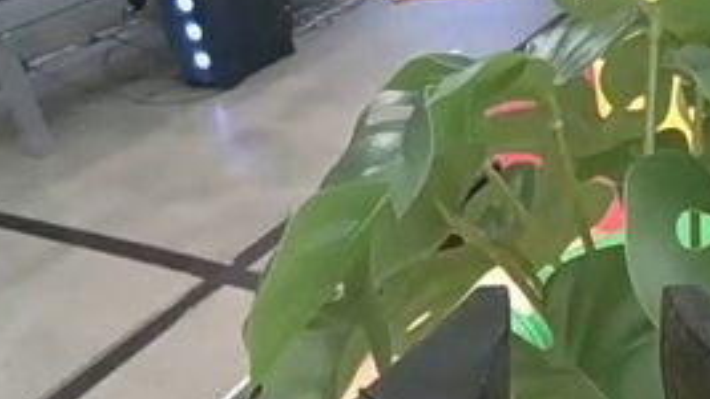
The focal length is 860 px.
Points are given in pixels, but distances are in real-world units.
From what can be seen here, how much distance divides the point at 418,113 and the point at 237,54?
360.1 cm

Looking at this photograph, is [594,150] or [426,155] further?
[594,150]

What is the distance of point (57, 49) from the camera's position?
159.85 inches

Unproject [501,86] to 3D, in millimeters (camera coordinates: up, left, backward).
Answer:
(25, -33, -189)

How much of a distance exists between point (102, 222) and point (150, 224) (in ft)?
0.627

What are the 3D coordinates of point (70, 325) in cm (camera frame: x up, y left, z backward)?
(-31.4, 69.4, -233.5)

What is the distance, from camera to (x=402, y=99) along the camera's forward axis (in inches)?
8.04

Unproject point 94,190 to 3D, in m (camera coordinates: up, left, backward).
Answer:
(0.035, 0.850, -3.100)

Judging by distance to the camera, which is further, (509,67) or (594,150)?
(594,150)

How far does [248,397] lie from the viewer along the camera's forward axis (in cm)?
43.0

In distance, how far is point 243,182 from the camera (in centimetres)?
289.8

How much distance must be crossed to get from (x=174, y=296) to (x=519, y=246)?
86.72 inches

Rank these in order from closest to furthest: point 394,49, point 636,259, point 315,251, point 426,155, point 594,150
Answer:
point 636,259, point 426,155, point 315,251, point 594,150, point 394,49

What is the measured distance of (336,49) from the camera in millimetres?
3955

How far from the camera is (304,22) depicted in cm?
438.2

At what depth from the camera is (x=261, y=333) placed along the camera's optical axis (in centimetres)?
19.7

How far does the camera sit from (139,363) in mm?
2107

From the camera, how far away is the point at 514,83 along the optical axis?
0.629 ft

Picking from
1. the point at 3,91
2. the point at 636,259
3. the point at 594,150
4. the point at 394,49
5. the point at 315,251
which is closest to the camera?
the point at 636,259

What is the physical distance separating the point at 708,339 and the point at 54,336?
93.14 inches

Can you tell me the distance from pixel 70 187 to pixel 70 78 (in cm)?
128.6

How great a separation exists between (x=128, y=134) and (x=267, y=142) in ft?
2.154
